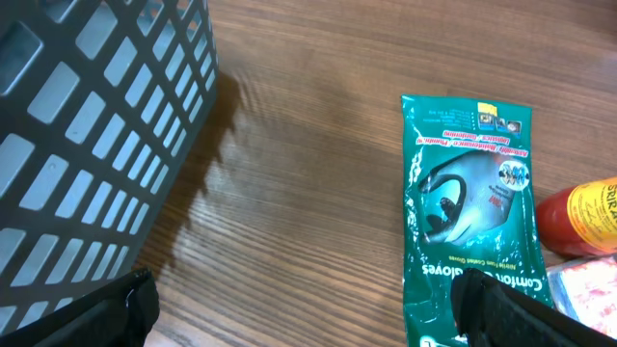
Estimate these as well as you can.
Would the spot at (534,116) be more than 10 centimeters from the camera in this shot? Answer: yes
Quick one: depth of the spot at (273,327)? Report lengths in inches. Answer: Estimated at 11 inches.
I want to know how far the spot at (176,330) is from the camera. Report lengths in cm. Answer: 28 centimeters from the camera.
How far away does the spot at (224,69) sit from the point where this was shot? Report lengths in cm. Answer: Approximately 37 centimeters.
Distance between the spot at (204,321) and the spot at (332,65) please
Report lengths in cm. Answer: roughly 30 centimeters
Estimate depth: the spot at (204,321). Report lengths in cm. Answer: About 28 centimeters.
